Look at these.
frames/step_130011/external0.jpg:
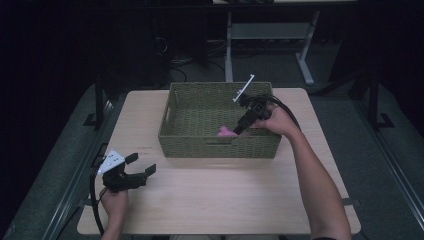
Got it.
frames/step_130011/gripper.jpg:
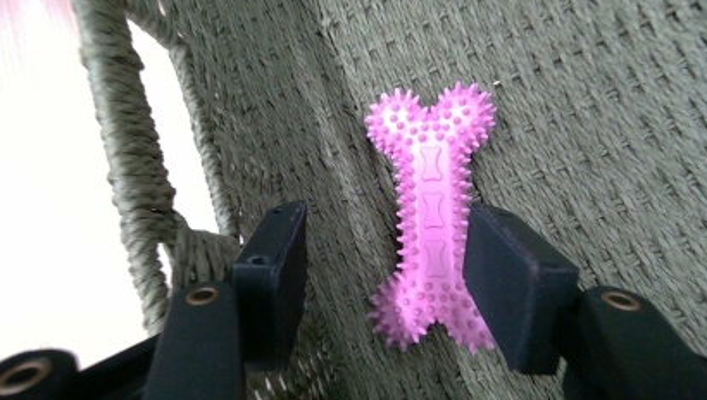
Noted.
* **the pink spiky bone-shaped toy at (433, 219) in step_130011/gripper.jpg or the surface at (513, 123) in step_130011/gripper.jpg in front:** pink spiky bone-shaped toy at (433, 219) in step_130011/gripper.jpg
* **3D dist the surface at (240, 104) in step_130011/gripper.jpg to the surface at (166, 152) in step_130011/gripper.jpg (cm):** 6.3
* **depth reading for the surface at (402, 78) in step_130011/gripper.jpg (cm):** 20.2
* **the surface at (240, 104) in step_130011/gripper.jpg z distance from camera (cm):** 20.6
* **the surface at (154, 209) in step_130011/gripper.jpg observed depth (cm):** 9.4
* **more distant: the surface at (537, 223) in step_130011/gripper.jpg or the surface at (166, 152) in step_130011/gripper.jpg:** surface at (166, 152) in step_130011/gripper.jpg
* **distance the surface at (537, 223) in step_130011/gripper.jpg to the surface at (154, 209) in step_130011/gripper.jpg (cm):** 16.4
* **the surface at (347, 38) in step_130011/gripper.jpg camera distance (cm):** 21.1
